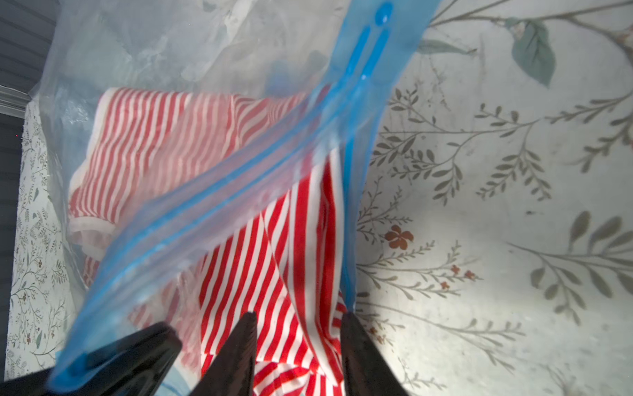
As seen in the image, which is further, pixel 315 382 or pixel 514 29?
pixel 315 382

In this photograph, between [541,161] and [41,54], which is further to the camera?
[41,54]

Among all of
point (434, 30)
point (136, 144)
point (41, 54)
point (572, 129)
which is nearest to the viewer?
point (572, 129)

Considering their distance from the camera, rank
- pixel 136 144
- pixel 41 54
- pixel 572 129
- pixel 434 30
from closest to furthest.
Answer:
pixel 572 129 → pixel 434 30 → pixel 136 144 → pixel 41 54

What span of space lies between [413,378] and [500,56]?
17.4cm

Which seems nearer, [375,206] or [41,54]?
[375,206]

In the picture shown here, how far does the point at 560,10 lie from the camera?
12.4 cm

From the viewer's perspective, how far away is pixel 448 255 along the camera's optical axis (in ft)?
0.450

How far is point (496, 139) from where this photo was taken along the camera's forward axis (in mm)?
132

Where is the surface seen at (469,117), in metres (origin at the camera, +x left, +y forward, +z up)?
(-0.086, 0.137, 0.042)

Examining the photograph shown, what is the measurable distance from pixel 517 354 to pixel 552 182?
0.079 m

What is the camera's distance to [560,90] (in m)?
0.123

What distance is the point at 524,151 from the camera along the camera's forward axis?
12.7 cm

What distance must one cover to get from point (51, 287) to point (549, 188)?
2.025 ft

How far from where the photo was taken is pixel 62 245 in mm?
353

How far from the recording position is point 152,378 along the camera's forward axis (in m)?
0.093

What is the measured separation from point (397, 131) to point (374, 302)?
0.102 metres

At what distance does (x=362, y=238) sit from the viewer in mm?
158

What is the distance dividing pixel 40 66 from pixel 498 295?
80.4 centimetres

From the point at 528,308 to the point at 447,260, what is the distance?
0.037 meters

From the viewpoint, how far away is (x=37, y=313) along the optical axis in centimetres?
37.8

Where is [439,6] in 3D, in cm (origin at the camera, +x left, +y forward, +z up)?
(-7.5, 14.7, 11.0)

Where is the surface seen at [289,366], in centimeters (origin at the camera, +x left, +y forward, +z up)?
(1.8, 15.6, -10.3)
